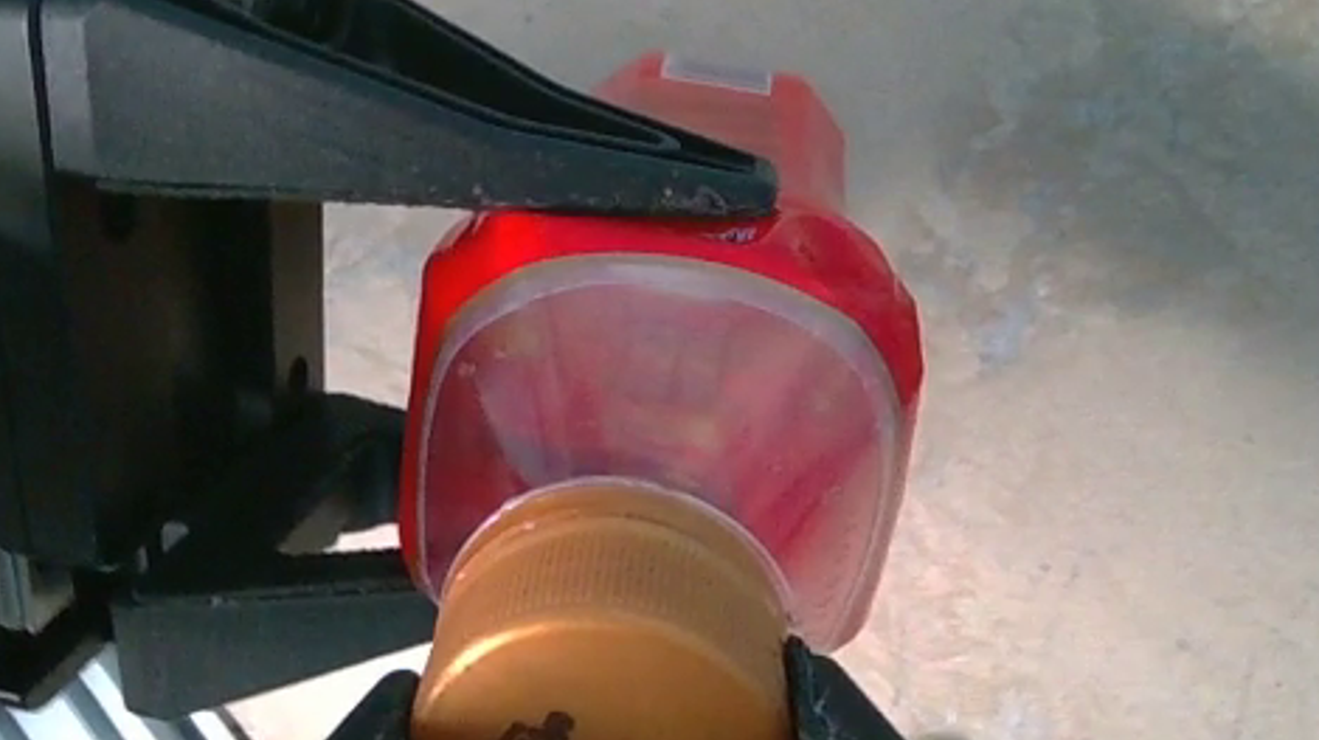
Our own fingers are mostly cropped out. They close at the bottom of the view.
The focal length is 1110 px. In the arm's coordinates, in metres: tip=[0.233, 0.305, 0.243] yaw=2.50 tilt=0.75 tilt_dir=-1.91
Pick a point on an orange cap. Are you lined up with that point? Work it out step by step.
Orange cap: at (606, 732)
Going straight down, the gripper lands at: (608, 720)
Offset right in the image ≈ 0.003 m
Offset up in the image ≈ 0.001 m
Image right, in the arm's axes = (cos(yaw), sin(yaw)) = (cos(2.50), sin(2.50)) = (-0.801, 0.598)
Image up, in the arm's axes = (-sin(yaw), cos(yaw)) = (-0.598, -0.801)
Move = offset right * image right + offset up * image up = 0.003 * (-0.801, 0.598) + 0.001 * (-0.598, -0.801) = (-0.003, 0.001) m
Goal = tip + move = (0.233, 0.305) + (-0.003, 0.001) = (0.230, 0.306) m
Length of the move = sqrt((-0.003)^2 + 0.001^2) = 0.003 m
Lined up (within 0.02 m)? 0.003 < 0.02, so yes
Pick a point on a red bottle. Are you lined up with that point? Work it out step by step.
Red bottle: at (662, 381)
Going straight down, the gripper lands at: (608, 720)
Offset right in the image ≈ 0.002 m
Offset up in the image ≈ 0.033 m
Image right, in the arm's axes = (cos(yaw), sin(yaw)) = (cos(2.50), sin(2.50)) = (-0.801, 0.598)
Image up, in the arm's axes = (-sin(yaw), cos(yaw)) = (-0.598, -0.801)
Move = offset right * image right + offset up * image up = 0.002 * (-0.801, 0.598) + 0.033 * (-0.598, -0.801) = (-0.021, -0.025) m
Goal = tip + move = (0.233, 0.305) + (-0.021, -0.025) = (0.212, 0.280) m
Length of the move = sqrt((-0.021)^2 + (-0.025)^2) = 0.033 m
Lined up (within 0.02 m)? 0.033 >= 0.02, so no
